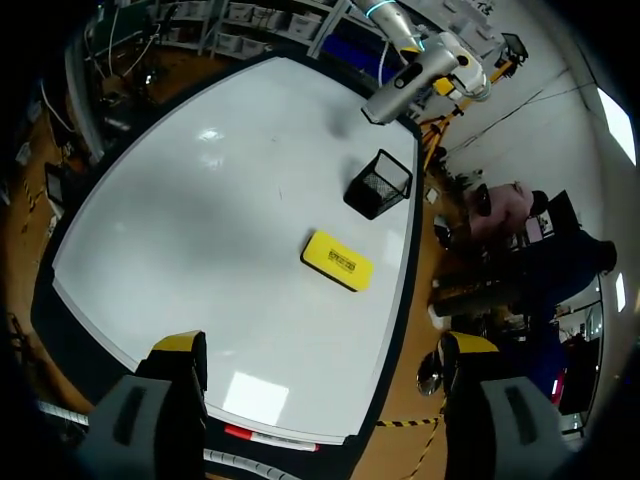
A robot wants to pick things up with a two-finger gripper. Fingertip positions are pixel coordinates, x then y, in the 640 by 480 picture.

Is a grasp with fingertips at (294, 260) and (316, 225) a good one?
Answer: No

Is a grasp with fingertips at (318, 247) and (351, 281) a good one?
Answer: No

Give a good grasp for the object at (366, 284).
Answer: [[330, 291], [348, 246]]

